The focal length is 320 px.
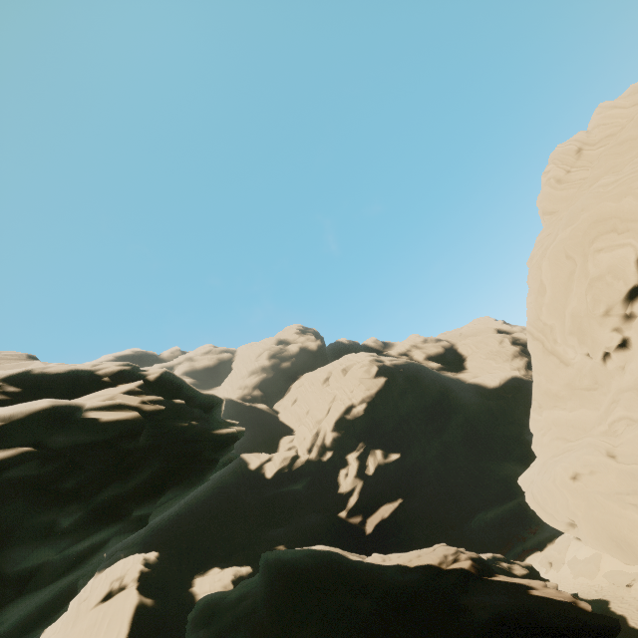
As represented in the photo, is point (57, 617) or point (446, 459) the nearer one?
point (57, 617)

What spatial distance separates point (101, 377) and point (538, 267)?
34.8m

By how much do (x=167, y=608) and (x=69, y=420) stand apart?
112 feet

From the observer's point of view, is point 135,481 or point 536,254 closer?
point 135,481

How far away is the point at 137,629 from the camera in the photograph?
26281 millimetres

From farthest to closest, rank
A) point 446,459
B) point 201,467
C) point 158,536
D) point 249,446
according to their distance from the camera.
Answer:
1. point 249,446
2. point 446,459
3. point 158,536
4. point 201,467

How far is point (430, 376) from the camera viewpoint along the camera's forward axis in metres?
66.1

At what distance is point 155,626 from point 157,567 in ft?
22.3

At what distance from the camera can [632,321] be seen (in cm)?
2255

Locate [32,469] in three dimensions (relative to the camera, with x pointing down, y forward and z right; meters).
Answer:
(2.96, 6.30, -5.66)

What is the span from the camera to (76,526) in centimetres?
718

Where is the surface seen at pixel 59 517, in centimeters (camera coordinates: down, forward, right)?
(428, 686, -558)

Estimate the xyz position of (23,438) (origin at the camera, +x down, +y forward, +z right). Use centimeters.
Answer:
(253, 678, -628)

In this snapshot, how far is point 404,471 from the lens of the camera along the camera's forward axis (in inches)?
1972

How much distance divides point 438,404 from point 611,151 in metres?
45.1

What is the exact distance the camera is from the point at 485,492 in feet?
158

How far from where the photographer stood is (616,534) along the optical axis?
2083cm

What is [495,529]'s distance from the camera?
47.8 m

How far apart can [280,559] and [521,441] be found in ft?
193

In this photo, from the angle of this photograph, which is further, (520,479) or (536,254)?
(520,479)

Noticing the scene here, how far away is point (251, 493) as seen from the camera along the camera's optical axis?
48.3 meters

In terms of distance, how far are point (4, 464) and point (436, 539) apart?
52.7 meters

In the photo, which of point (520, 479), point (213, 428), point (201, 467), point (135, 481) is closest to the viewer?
point (135, 481)
